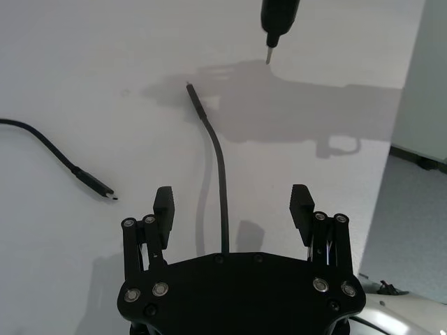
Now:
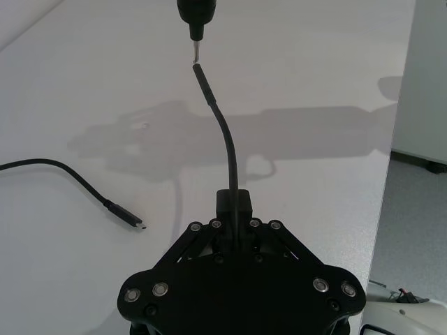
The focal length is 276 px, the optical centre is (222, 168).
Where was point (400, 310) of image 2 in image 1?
[380, 302]
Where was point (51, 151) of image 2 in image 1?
[17, 110]
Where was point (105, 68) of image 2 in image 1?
[86, 27]
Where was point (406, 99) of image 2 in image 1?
[404, 92]
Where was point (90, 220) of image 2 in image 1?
[56, 188]
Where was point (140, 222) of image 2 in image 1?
[111, 192]
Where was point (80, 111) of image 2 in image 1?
[55, 69]
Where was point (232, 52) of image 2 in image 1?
[227, 20]
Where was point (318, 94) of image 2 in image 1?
[317, 70]
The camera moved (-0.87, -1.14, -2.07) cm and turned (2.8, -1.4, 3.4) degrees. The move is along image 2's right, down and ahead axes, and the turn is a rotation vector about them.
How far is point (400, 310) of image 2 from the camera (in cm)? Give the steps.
In image 1: (380, 302)
Lens distortion: small
Without the rotation = (380, 302) rotated by (-2.8, 1.4, -3.4) degrees = (402, 311)
Parallax in x = 402 - 400 = 2 px, too small to triangulate
Depth by eye ≈ 71.4 cm
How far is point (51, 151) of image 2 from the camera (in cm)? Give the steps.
In image 1: (17, 110)
Lens distortion: small
Without the rotation = (17, 110) rotated by (-2.8, 1.4, -3.4) degrees = (26, 137)
Parallax in x = 26 - 51 = -25 px
Pixels from centre = 26 - 222 = -196 px
Depth = (focal length * move right - pixels from centre * move ahead) / parallax = (276 * (-0.87) - (-196) * (-2.07)) / (-25) = (-240.12 - 405.72) / (-25) = -645.84 / (-25) = 25.8 cm
